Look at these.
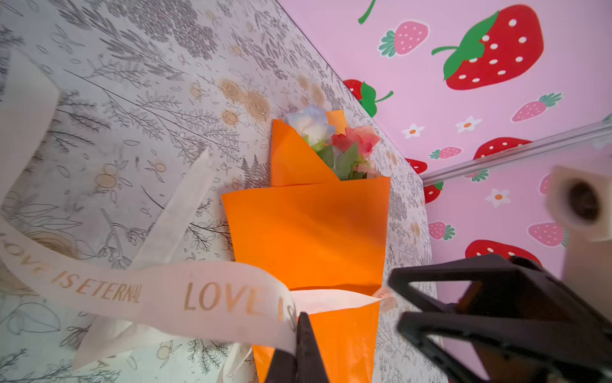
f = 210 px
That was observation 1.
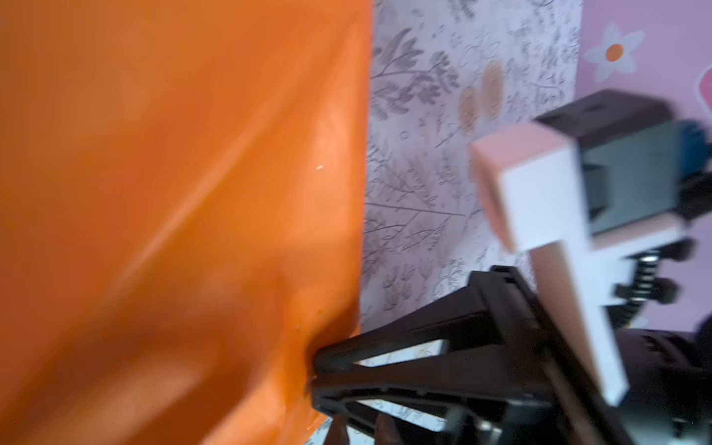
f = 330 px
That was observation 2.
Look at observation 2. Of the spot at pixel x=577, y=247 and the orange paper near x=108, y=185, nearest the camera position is the orange paper near x=108, y=185.
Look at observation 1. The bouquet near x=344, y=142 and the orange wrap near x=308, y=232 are six inches apart.
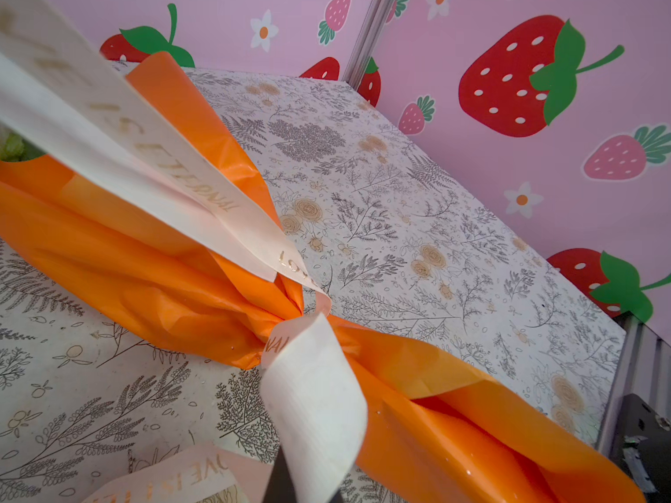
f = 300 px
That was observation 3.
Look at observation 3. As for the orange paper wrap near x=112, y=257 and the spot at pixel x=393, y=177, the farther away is the spot at pixel x=393, y=177.
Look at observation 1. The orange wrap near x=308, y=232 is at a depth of eleven inches.
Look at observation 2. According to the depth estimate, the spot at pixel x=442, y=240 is nine inches from the camera.
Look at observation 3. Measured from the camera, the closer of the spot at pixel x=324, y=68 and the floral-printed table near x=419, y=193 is the floral-printed table near x=419, y=193.
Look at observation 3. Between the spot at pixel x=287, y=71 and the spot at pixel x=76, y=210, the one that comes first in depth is the spot at pixel x=76, y=210.
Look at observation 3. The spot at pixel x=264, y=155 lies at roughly sixteen inches from the camera.
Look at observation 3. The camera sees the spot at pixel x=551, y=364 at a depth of fifteen inches.
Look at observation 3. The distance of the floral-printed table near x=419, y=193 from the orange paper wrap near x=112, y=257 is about eighteen inches.
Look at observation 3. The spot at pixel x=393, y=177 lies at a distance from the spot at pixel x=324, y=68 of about fifteen inches.
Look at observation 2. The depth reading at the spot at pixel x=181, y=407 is four inches.
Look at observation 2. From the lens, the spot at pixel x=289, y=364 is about five inches away.
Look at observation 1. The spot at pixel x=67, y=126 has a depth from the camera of seven inches.
